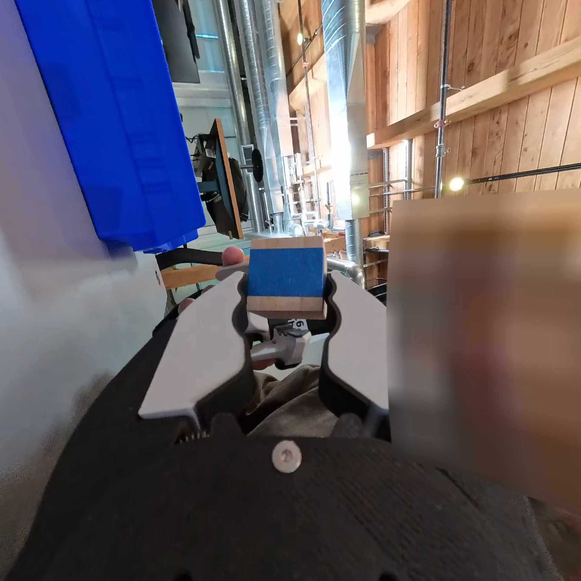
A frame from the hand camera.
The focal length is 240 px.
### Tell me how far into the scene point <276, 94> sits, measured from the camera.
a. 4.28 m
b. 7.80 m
a

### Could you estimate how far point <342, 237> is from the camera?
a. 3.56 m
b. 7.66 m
a

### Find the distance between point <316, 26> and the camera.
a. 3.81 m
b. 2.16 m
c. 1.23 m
a

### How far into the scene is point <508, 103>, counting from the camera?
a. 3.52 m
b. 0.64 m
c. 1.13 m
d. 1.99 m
d

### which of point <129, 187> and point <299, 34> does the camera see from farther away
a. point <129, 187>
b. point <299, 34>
b

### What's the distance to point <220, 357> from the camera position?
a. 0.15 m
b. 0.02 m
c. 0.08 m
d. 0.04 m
c

